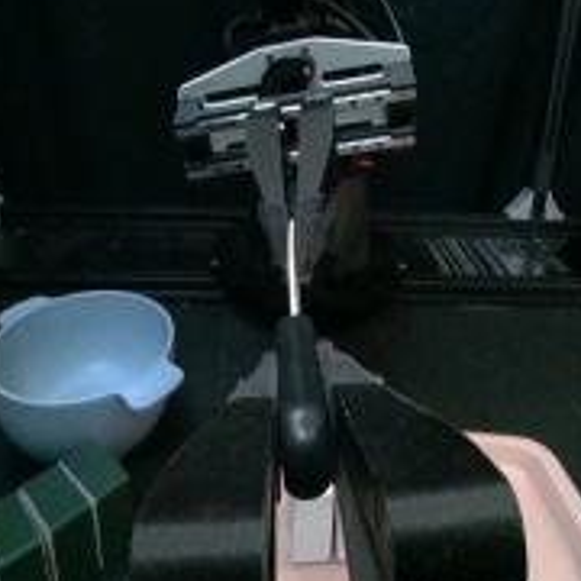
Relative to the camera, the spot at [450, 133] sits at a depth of 681 mm.
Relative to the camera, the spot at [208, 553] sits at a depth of 71 mm.
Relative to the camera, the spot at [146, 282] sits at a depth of 507 mm.
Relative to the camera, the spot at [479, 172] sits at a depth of 697 mm.
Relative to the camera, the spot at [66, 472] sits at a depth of 256 mm.
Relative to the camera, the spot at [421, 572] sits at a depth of 72 mm.
